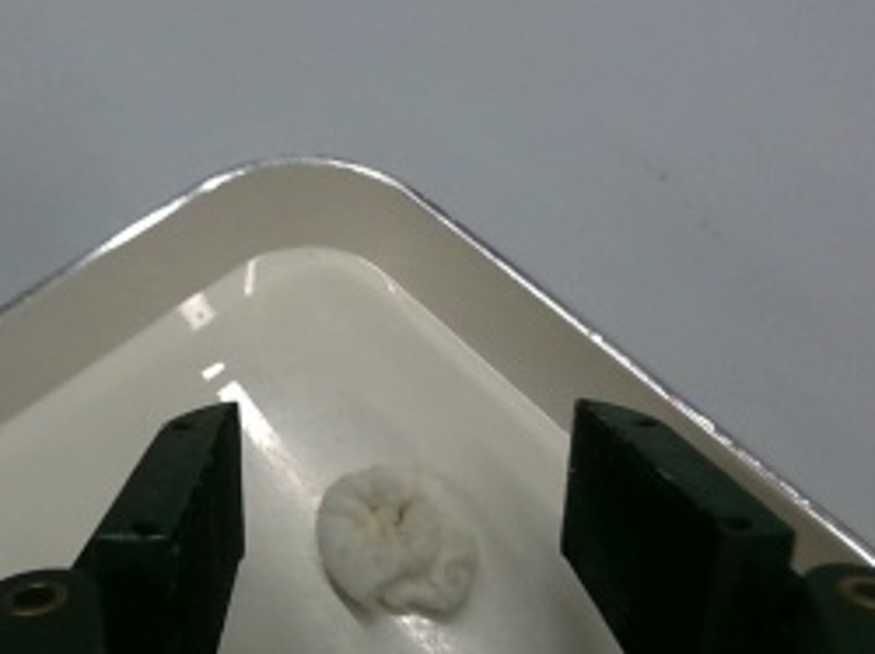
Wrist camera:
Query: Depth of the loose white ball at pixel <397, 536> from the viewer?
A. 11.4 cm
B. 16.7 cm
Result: A
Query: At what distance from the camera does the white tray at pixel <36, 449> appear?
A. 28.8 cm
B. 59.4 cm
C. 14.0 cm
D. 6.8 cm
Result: C
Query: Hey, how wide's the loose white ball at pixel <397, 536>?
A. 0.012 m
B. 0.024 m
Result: B
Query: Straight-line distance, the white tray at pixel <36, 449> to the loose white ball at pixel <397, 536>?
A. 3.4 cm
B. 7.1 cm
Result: B
